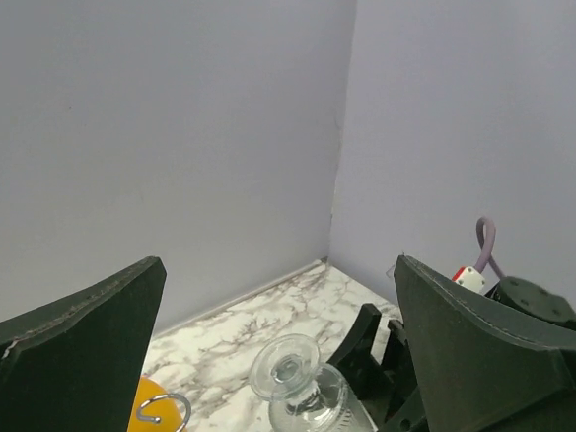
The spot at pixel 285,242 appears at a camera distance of 40.4 inches.
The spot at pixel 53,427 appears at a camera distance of 3.3 inches.
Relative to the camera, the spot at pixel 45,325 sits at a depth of 3.3 inches.
